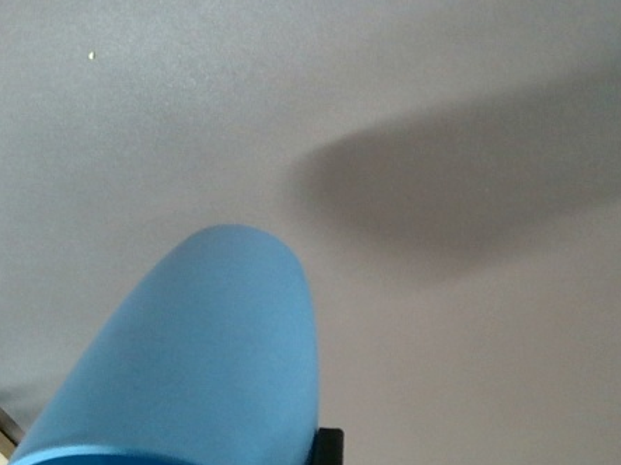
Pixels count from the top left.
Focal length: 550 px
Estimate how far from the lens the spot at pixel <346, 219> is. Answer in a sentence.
The spot at pixel <346, 219> sits about 27.9 centimeters away.
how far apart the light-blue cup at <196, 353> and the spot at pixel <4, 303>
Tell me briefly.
Best guess: 27.9 centimeters.
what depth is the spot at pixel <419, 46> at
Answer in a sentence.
I'd estimate 23.4 centimeters.
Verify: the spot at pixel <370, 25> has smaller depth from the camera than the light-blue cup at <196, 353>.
no
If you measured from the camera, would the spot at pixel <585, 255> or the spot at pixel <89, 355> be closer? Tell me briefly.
The spot at pixel <89, 355>, I think.
